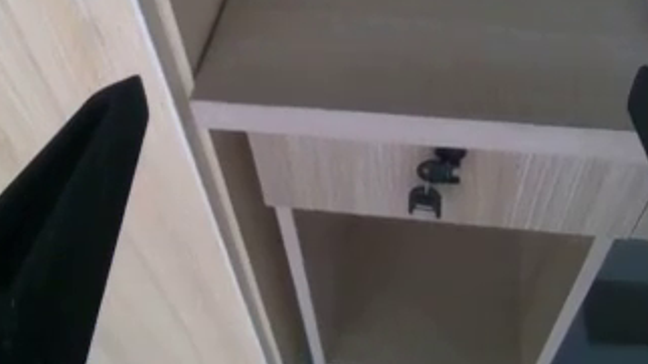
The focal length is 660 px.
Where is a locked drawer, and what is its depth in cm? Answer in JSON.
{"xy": [568, 194], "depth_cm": 47.5}
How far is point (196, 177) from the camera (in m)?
0.493
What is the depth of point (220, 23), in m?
0.474
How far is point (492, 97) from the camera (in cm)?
42.2
